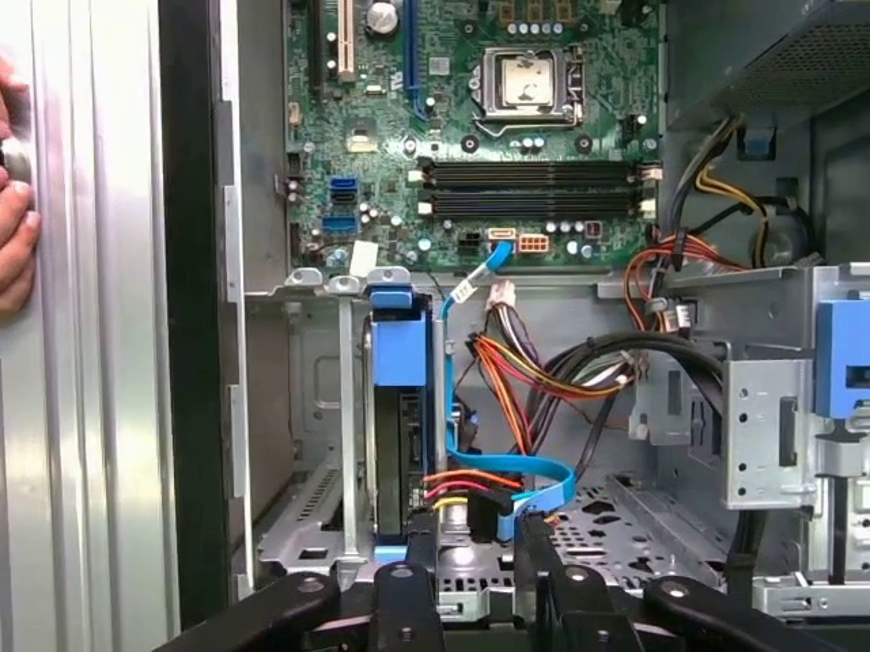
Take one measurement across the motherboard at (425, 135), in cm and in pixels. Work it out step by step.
True size ≈ 24.8 cm
Opposite edges: (288, 135), (658, 135)
Size in pixels = 658 - 288 = 370 px
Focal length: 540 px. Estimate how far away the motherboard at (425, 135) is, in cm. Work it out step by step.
Depth = focal length * true size / size in pixels = 540 * 24.8 / 370 = 36.2 cm
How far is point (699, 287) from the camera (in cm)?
30.5
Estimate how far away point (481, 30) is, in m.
0.36
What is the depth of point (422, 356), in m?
0.22
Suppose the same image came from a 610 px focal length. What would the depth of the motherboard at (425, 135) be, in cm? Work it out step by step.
Depth = focal length * true size / size in pixels = 610 * 24.8 / 370 = 40.9 cm
